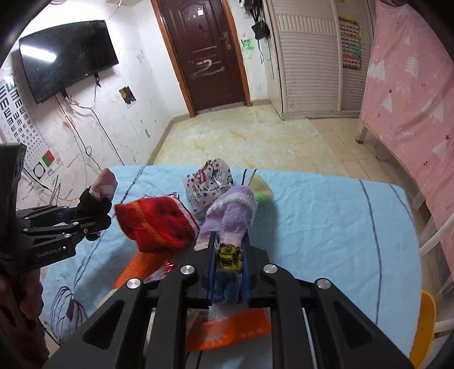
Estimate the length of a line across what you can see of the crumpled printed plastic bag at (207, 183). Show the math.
Physical size: about 6.8 cm
Endpoints: (190, 205), (225, 162)
Apparent size = sqrt((225 - 190)^2 + (205 - 162)^2) = 55 px
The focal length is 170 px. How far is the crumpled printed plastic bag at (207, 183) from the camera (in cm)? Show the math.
Depth = focal length * physical size / apparent size = 170 * 6.8 / 55 = 21.0 cm
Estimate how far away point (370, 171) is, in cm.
108.1
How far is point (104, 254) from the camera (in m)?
0.19
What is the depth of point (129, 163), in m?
1.35
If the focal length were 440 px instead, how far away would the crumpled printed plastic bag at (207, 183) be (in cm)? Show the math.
Depth = focal length * physical size / apparent size = 440 * 6.8 / 55 = 54.4 cm
